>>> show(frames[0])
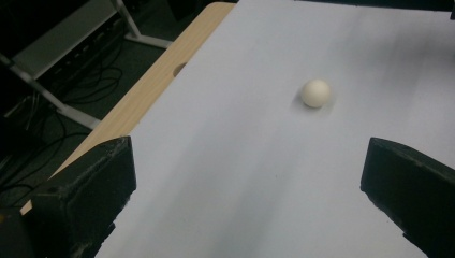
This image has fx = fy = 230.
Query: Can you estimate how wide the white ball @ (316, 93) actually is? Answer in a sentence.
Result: I'd say 3.9 cm.
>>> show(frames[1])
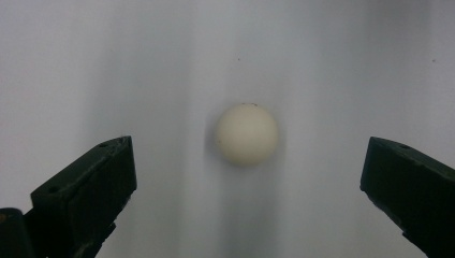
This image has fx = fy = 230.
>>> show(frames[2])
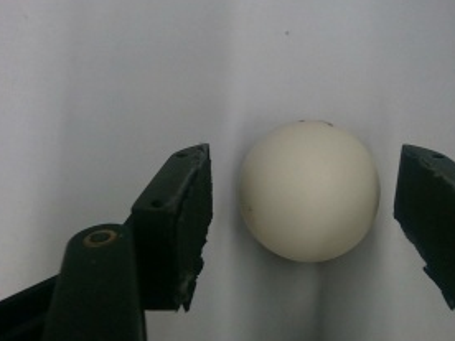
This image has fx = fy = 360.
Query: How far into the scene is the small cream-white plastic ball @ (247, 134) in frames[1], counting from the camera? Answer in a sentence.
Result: I'd say 13.3 cm.
